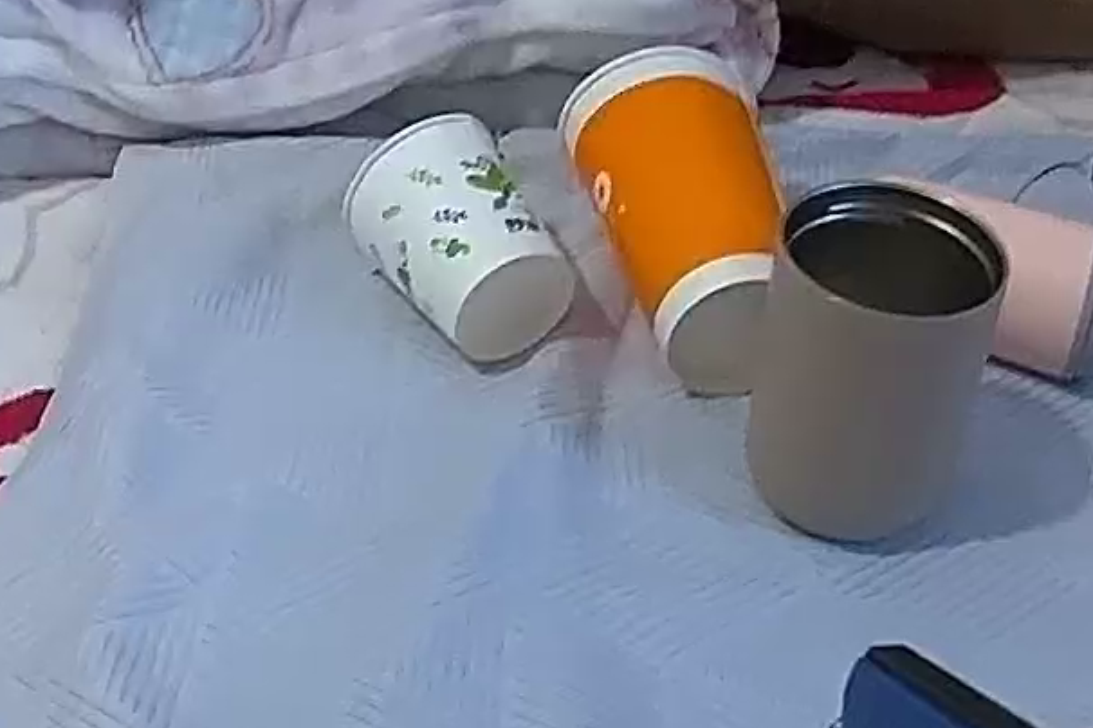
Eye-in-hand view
**Question:** To swap the white floral cup located at <437, 209> and the orange paper cup located at <657, 128>, which way should someone at the camera slide the orange paper cup located at <657, 128>, right or left?
A) right
B) left
**Answer:** B

**Question:** Wedging a spacer between the orange paper cup located at <657, 128> and the white floral cup located at <437, 209>, should it be placed just left or right of the orange paper cup located at <657, 128> in the image?
A) right
B) left
**Answer:** B

